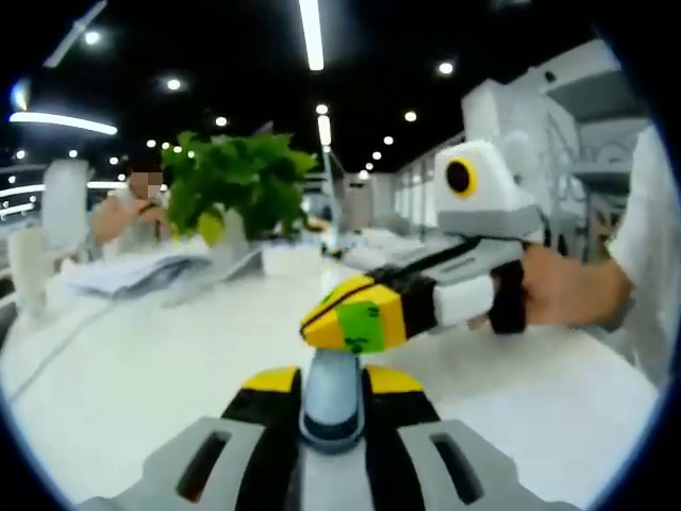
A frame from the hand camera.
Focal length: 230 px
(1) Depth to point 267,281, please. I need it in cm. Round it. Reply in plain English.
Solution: Maybe 34 cm.
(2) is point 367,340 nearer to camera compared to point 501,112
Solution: yes
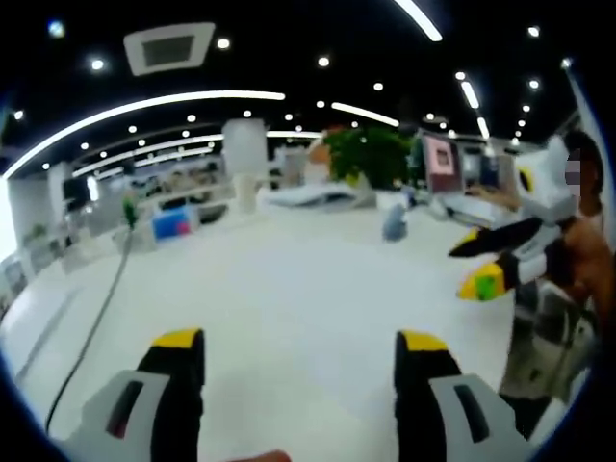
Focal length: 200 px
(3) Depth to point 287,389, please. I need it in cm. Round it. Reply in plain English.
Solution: Maybe 11 cm.
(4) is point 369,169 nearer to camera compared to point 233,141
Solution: yes
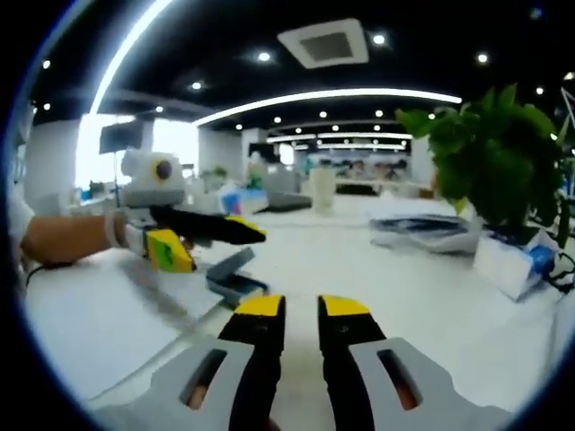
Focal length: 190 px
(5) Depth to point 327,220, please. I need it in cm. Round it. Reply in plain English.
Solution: Maybe 47 cm.
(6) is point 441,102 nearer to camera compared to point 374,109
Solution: yes
